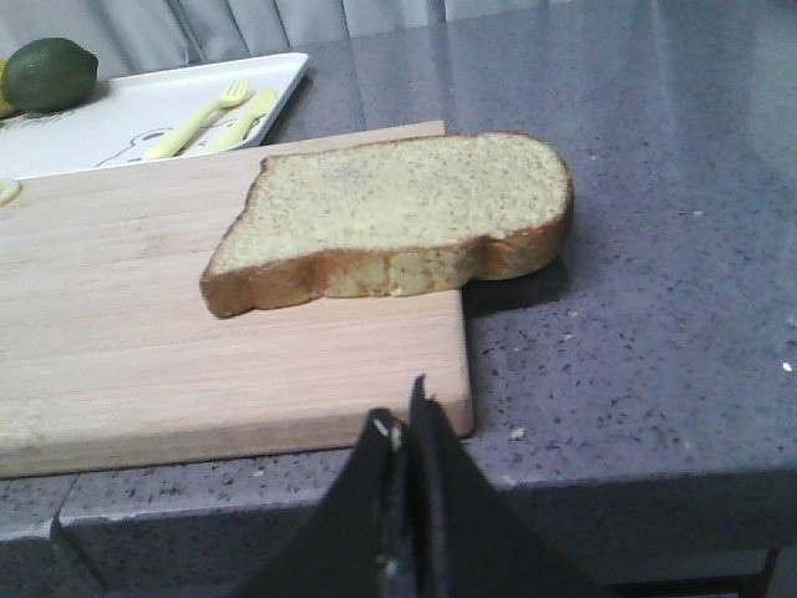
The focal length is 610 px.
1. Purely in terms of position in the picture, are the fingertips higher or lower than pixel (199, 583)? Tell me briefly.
The fingertips are higher in the picture.
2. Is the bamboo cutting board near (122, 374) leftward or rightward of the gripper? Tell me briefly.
Left, judging by the image.
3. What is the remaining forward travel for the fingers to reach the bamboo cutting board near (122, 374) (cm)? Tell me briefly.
Still 9.1cm.
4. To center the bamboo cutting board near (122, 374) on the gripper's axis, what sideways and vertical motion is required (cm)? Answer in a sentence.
It's 9.8cm to the left and 3.4cm down in the gripper's frame.
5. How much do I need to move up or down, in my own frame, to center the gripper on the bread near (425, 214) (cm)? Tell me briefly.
It's 1.2cm up.
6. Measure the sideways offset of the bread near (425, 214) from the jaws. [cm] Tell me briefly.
0.8cm to the right or so.
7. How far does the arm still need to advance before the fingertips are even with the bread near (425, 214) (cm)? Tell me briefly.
Roughly 13.9cm ahead of the tips.
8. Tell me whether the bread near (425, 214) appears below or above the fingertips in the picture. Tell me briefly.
The bread near (425, 214) appears above the fingertips in the picture.
